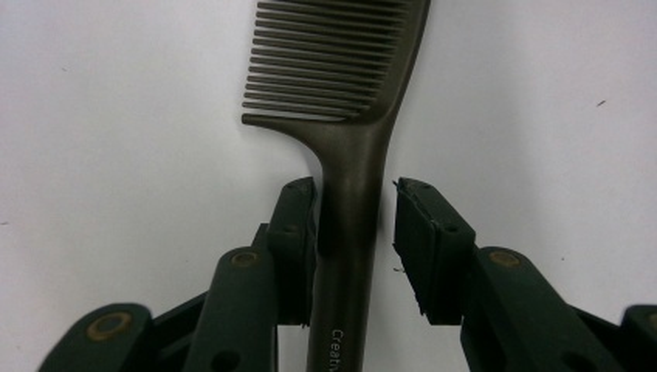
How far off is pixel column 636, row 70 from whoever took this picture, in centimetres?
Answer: 11.8 centimetres from the camera.
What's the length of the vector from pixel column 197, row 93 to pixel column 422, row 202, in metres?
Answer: Looks like 0.074 metres.
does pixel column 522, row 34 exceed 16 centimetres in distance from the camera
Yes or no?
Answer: no
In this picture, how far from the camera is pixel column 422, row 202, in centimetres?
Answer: About 8.2 centimetres from the camera.
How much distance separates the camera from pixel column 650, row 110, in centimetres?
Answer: 12.1 centimetres, roughly.
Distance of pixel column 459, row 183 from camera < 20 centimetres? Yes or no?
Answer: yes
